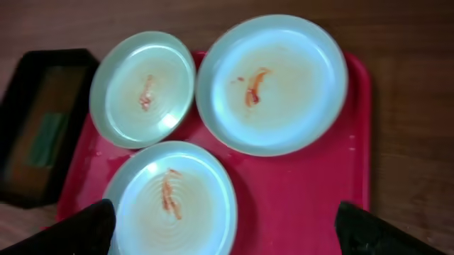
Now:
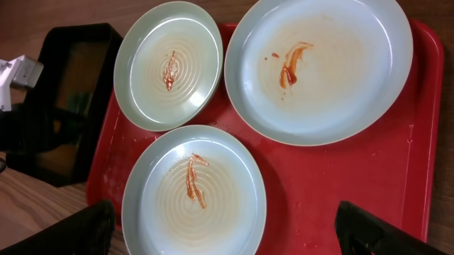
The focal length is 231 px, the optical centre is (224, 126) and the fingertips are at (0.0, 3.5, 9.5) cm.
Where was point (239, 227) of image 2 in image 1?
[213, 233]
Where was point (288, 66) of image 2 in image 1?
[252, 89]
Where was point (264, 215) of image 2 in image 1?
[236, 220]
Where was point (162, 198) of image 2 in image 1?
[139, 212]
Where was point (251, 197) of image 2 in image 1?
[223, 206]
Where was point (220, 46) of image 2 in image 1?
[192, 71]
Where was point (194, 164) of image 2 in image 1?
[170, 178]
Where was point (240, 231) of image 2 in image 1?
[214, 238]
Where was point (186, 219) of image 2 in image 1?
[163, 231]
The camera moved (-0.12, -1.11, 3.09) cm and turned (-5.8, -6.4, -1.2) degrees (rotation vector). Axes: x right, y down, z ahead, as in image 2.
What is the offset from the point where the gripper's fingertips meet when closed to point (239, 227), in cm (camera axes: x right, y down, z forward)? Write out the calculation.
Same point in image 1: (213, 233)
Lens distortion: small
Without the rotation = (213, 233) rotated by (5.8, 6.4, 1.2) degrees = (237, 206)
Parallax in y = 206 - 227 = -21 px
Pixels from centre = 206 - 126 = 80 px
Depth = (focal length × move down - pixels from centre × move ahead) / parallax = (231 × (-1.11) - 80 × 3.09) / (-21) = (-256.41 - 247.2) / (-21) = -503.61 / (-21) = 24.0 cm
Right of the camera = (x - centre x) × depth / focal length = (239 - 224) × 24.0 / 231 = 1.6 cm
Down from the camera = (y - centre y) × depth / focal length = (227 - 126) × 24.0 / 231 = 10.5 cm
Offset = (right, down, depth) - fingertips = (1.6, 10.5, 24.0) - (0.0, 3.5, 9.5) = (1.6, 7.0, 14.5) cm
Between the fingers? no
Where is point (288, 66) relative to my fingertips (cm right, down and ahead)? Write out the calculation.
Same point in image 1: (252, 89)
Lens distortion: small
Without the rotation = (252, 89) rotated by (5.8, 6.4, 1.2) degrees = (281, 64)
Parallax in x = 281 - 288 = -7 px, too small to triangulate
Depth ≈ 26.3 cm
Right of the camera = (x - centre x) × depth / focal length = (288 - 224) × 26.3 / 231 = 7.3 cm
Down from the camera = (y - centre y) × depth / focal length = (66 - 126) × 26.3 / 231 = -6.8 cm
Offset = (right, down, depth) - fingertips = (7.3, -6.8, 26.3) - (0.0, 3.5, 9.5) = (7.3, -10.3, 16.8) cm
Between the fingers? no
